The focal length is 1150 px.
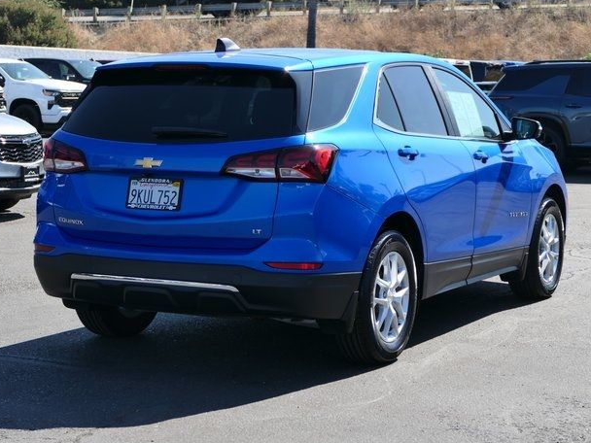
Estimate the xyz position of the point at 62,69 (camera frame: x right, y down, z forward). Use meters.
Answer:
(-5.93, -3.87, 29.26)

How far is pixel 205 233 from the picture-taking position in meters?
5.78

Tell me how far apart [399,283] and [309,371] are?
0.72m

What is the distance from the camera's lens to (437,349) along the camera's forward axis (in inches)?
272

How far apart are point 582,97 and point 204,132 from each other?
1455cm

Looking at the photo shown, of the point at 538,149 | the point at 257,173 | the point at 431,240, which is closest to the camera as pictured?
the point at 257,173

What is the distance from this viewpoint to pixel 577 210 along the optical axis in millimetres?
14434

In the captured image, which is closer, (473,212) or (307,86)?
(307,86)

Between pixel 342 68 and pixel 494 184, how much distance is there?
1783 mm

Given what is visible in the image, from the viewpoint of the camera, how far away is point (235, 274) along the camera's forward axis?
5716 millimetres

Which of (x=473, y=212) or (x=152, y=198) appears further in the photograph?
(x=473, y=212)

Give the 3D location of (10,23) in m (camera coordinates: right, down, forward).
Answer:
(-12.96, -8.98, 52.20)

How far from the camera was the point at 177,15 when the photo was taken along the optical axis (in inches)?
2587

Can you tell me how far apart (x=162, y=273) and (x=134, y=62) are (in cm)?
124

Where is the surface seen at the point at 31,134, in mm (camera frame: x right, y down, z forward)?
(-3018, -995, 13148)

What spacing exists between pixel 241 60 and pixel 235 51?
533mm

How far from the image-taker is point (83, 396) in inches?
227

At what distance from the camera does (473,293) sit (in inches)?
351

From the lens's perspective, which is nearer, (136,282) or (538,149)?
(136,282)

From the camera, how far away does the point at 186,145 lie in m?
5.86

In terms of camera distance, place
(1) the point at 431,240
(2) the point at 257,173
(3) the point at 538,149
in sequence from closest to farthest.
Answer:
(2) the point at 257,173
(1) the point at 431,240
(3) the point at 538,149

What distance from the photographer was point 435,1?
59.7 meters

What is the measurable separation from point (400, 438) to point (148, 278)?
5.21 ft
